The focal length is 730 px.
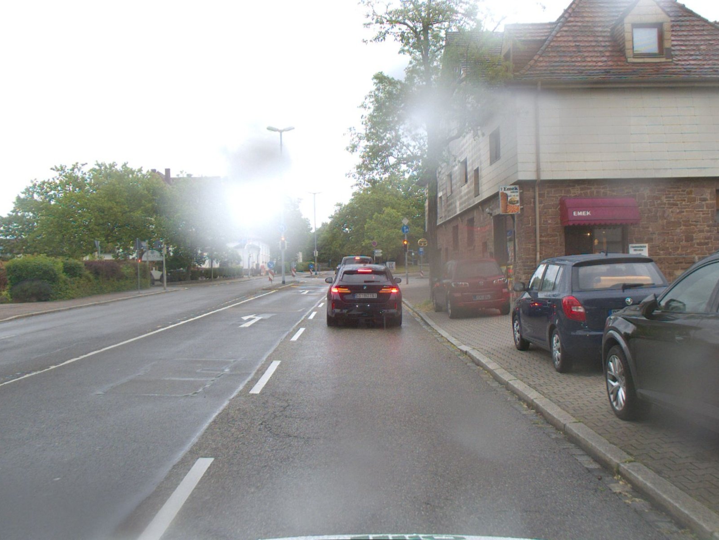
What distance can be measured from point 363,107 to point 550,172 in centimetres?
661

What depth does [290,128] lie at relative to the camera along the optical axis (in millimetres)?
50497

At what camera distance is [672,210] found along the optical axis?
77.7ft

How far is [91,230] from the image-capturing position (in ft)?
226

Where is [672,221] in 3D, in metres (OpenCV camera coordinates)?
(10.28, -1.53, 23.67)

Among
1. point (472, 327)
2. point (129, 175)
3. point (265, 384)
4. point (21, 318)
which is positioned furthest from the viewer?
point (129, 175)

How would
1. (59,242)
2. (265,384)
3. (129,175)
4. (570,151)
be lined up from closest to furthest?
(265,384) < (570,151) < (59,242) < (129,175)

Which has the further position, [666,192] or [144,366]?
[666,192]

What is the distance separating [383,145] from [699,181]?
34.3 feet

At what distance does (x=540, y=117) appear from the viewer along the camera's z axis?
23252 mm

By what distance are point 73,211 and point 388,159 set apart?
5105 cm

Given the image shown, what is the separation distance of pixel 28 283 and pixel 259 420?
1202 inches

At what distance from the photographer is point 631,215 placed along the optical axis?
2284cm

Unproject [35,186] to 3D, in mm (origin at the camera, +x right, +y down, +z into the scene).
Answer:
(-31923, -7766, 71892)

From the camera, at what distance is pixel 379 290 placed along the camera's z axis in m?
17.3

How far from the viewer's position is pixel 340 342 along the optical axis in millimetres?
14379

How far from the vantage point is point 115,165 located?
7566 centimetres

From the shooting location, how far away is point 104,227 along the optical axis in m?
70.1

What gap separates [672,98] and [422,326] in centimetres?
1216

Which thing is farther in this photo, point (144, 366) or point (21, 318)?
point (21, 318)

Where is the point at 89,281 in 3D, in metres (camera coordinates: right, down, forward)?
(-14.73, 0.60, 39.76)

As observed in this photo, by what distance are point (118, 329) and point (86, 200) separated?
185 feet

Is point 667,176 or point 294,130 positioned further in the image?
point 294,130
